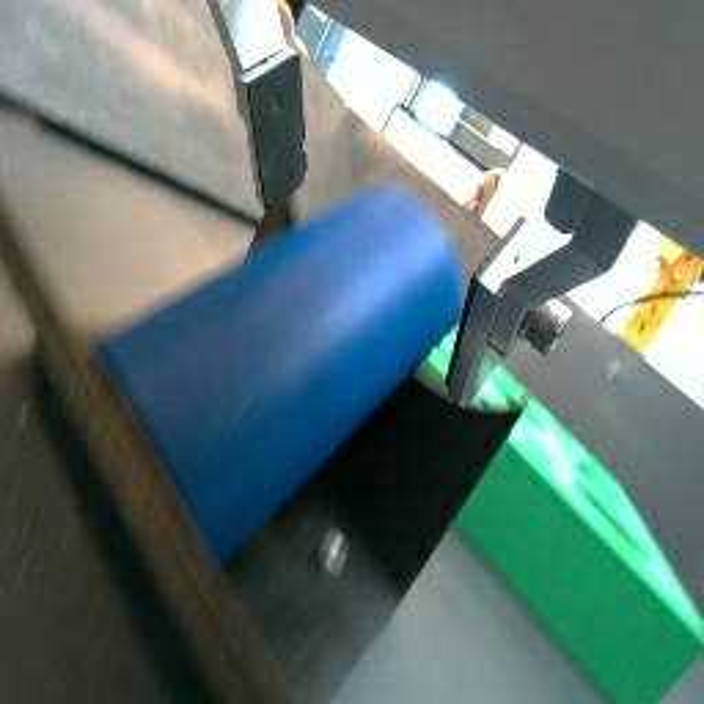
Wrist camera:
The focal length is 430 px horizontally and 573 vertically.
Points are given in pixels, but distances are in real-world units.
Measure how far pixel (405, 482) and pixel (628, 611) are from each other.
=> 143 mm.
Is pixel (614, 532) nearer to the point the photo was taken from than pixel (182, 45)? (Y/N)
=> Y.
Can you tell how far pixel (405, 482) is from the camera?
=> 153 mm.
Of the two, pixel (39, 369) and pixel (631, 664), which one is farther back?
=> Pixel (631, 664).
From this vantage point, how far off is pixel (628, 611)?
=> 208 mm.
